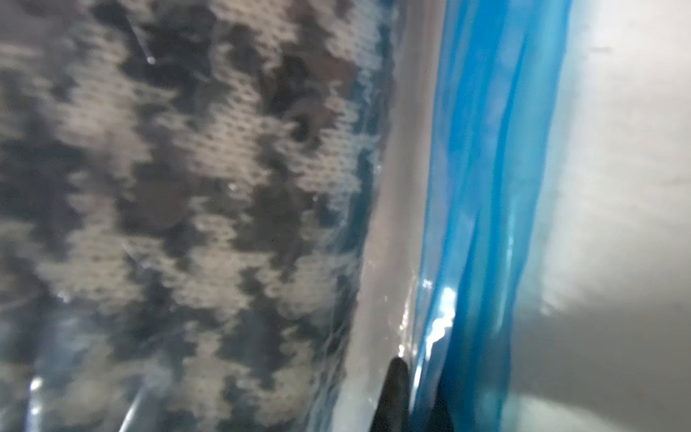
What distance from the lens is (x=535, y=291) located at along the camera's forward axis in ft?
0.229

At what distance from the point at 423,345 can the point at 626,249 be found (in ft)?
0.185

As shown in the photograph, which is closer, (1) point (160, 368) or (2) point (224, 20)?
(2) point (224, 20)

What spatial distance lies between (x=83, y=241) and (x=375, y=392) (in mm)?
86

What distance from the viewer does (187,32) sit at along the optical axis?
0.203ft

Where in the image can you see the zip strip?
[495,136]

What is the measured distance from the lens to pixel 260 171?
7.2 centimetres

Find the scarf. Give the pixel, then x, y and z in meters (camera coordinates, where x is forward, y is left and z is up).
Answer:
(176, 136), at (0.068, 0.029, 0.014)

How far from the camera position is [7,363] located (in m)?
0.077

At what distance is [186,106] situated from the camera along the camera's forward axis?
0.216ft

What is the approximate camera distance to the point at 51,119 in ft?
0.213

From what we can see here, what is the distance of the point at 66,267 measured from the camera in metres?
0.073

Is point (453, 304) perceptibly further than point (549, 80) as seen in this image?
Yes

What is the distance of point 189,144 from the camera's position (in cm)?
6.8

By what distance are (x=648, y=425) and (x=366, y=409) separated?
8.2cm

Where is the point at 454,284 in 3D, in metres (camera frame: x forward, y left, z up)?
(0.087, -0.028, -0.016)

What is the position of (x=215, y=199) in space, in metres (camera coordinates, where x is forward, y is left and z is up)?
(0.073, 0.024, 0.003)

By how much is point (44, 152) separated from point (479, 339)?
0.297 ft

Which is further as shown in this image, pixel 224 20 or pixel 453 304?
pixel 453 304
